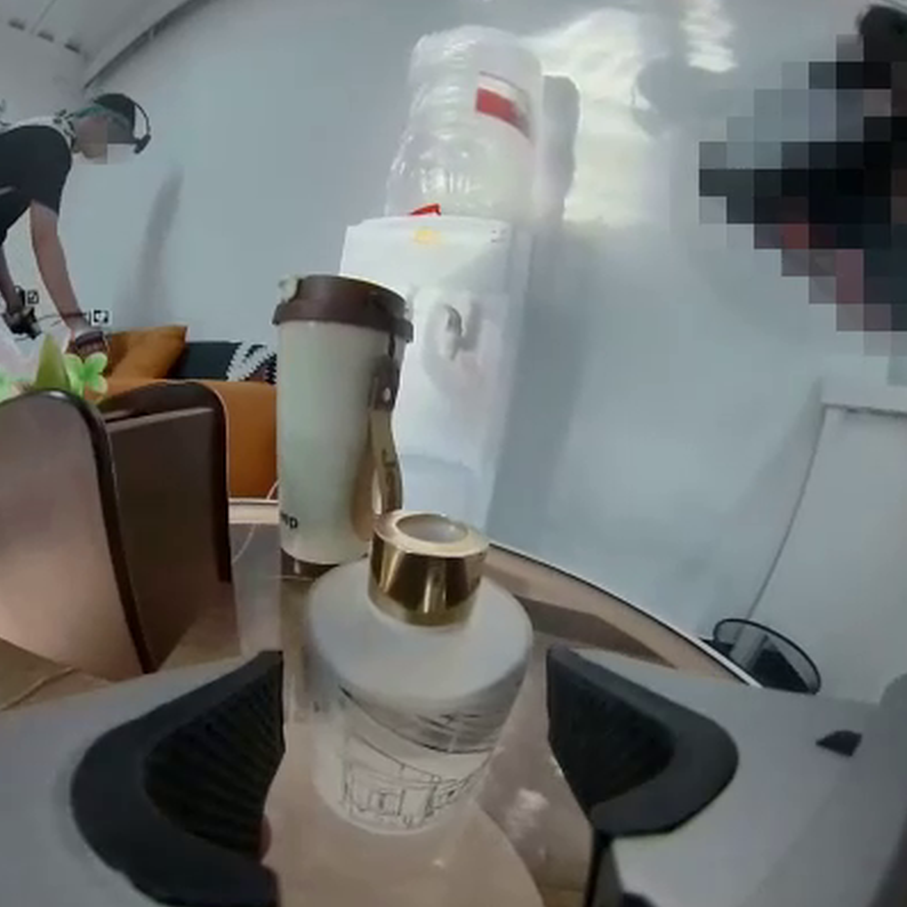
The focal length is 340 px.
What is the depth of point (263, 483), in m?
0.976
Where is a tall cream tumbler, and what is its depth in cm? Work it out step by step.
Position in the image: (334, 421)
Endpoints: (277, 423), (389, 423)
Apparent span = 389 - 277 = 112 px
Physical span ≈ 7.0 cm
Distance = focal length × physical span / apparent span = 340 × 7.0 / 112 = 21.2 cm
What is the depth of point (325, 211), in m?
0.804
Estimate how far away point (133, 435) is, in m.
0.112
